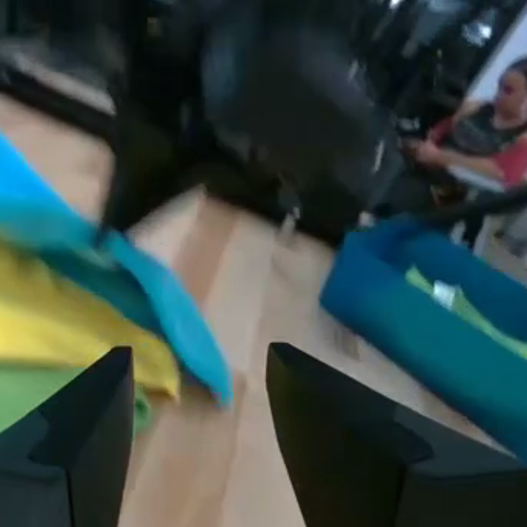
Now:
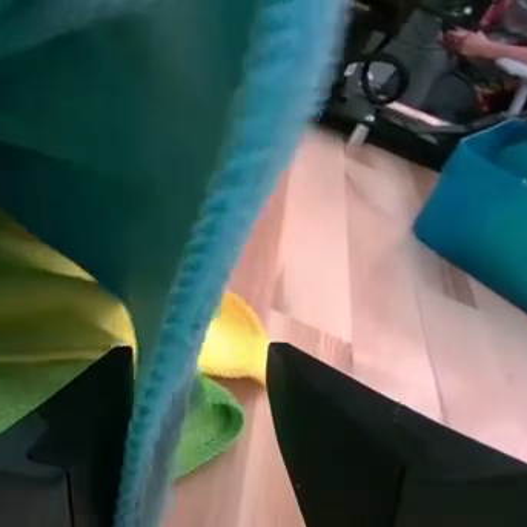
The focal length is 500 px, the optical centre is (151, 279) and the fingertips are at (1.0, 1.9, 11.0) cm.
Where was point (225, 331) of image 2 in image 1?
[148, 356]
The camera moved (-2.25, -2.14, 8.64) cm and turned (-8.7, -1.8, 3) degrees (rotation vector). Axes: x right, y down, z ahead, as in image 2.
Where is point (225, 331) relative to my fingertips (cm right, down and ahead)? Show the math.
Same point in image 1: (148, 356)
Lens distortion: small
With the camera's turn undone = (148, 356) rotated by (8.7, 1.8, -3) degrees = (166, 279)
Parallax in x = 166 − 225 = -59 px
Pixels from centre = 166 − 151 = 15 px
Depth = (focal length × move right − pixels from centre × move ahead) / parallax = (500 × (-2.25) − 15 × 8.64) / (-59) = (-1125 − 129.6) / (-59) = -1254.6 / (-59) = 21.3 cm
Right of the camera = (x − centre x) × depth / focal length = (225 − 151) × 21.3 / 500 = 3.2 cm
Down from the camera = (y − centre y) × depth / focal length = (331 − 279) × 21.3 / 500 = 2.2 cm
Offset = (right, down, depth) − fingertips = (3.2, 2.2, 21.3) − (1.0, 1.9, 11.0) = (2.2, 0.3, 10.3) cm
Between the fingers? no
